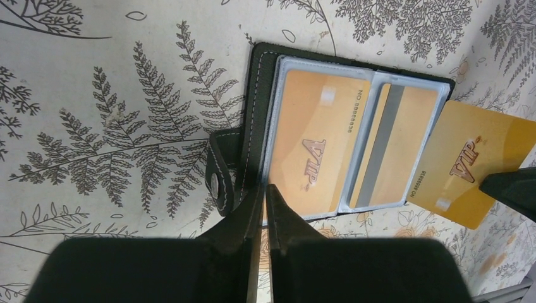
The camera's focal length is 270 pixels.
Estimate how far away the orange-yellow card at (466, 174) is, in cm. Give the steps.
Physical size ~ 8.2 cm
Endpoints: (447, 217), (495, 112)
Size in pixels = sqrt((495 - 447)**2 + (217 - 112)**2) = 115 px
Depth = focal length * physical size / size in pixels = 270 * 8.2 / 115 = 19.3 cm
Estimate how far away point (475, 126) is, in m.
0.18
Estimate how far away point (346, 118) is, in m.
0.16
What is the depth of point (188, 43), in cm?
11.3
